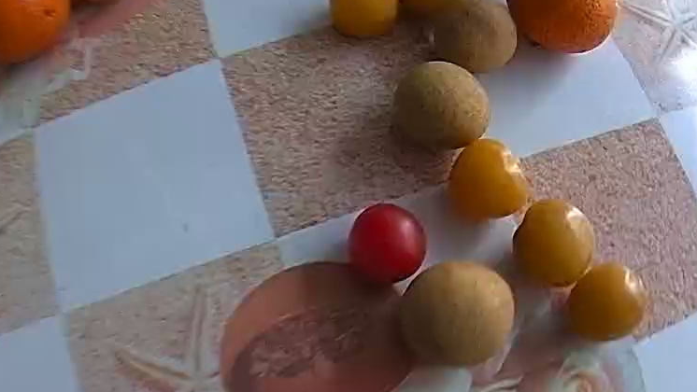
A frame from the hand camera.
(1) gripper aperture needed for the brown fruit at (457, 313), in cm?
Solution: 2.9
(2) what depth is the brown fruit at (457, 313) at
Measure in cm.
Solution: 13.3
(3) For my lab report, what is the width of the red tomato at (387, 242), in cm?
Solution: 2.0
